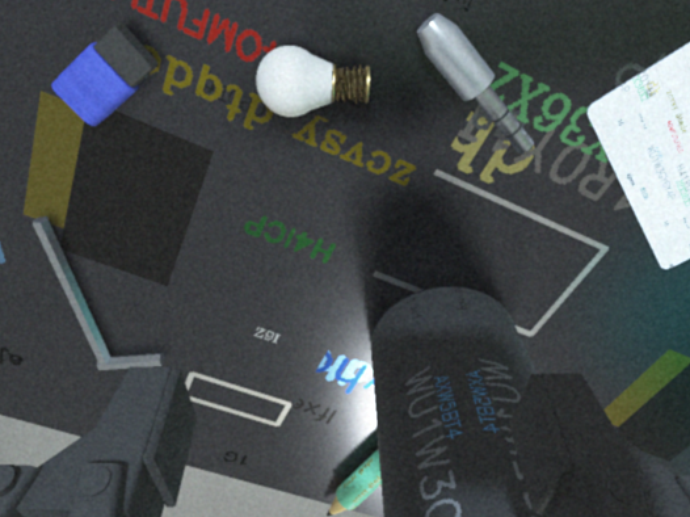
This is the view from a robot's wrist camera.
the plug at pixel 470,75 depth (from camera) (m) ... 0.159
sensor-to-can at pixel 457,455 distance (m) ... 0.146
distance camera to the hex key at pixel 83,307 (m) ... 0.217
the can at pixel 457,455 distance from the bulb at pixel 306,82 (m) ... 0.121
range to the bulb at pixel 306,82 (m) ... 0.152
